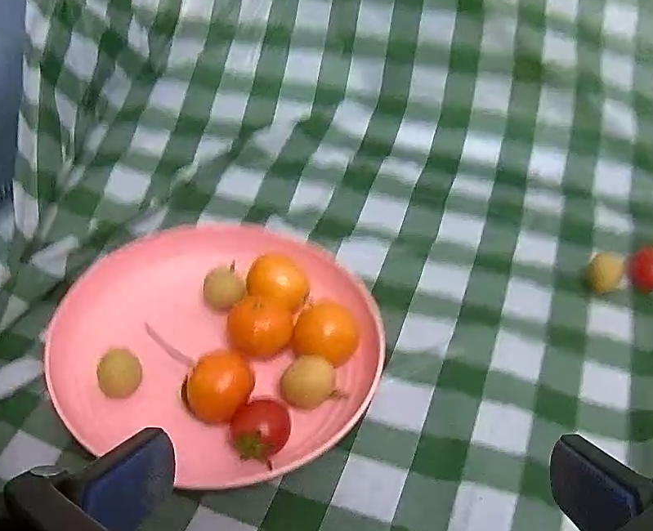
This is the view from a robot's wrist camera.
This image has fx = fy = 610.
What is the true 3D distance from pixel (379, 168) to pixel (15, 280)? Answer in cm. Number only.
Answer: 30.4
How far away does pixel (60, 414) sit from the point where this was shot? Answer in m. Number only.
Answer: 0.293
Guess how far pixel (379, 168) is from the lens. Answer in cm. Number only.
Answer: 51.3
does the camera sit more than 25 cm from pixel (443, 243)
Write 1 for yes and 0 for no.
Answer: 1
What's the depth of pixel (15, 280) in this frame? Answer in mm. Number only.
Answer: 366
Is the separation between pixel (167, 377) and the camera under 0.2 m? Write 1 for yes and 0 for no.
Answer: 0
